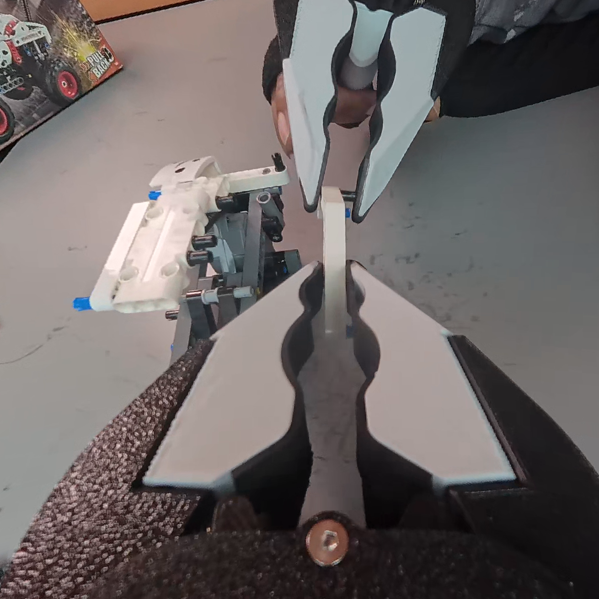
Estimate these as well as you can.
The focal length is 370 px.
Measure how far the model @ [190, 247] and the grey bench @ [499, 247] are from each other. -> About 17.1 centimetres.
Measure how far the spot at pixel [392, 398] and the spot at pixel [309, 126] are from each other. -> About 12.9 centimetres.
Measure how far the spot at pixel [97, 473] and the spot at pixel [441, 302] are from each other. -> About 17.6 centimetres.
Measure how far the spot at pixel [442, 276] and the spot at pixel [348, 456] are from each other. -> About 11.3 centimetres.
